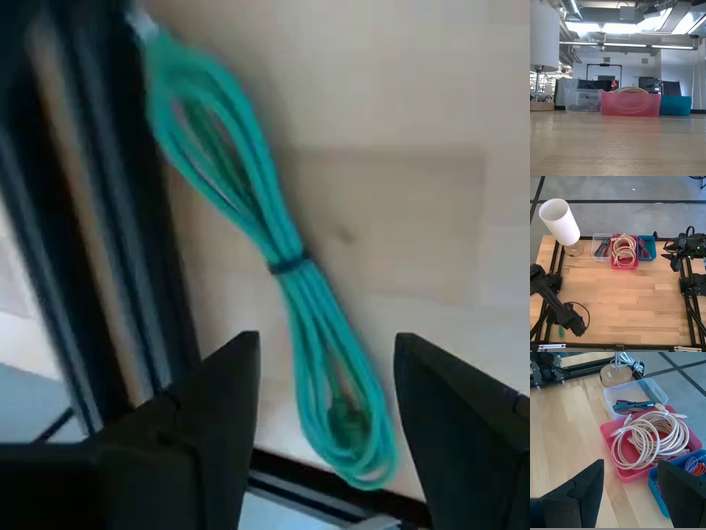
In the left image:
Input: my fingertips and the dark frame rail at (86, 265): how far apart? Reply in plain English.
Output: About 13.5 centimetres.
